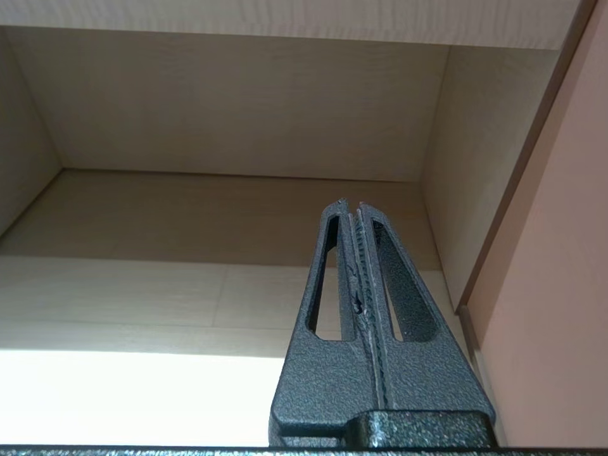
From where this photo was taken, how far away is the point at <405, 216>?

1178 millimetres

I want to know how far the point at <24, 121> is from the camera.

1158 millimetres

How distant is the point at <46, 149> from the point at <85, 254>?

411 millimetres

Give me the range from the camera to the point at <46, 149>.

1252 millimetres

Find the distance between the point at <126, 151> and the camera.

1284 millimetres

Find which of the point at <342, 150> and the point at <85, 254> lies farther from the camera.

The point at <342, 150>

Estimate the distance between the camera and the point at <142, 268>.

1037 millimetres

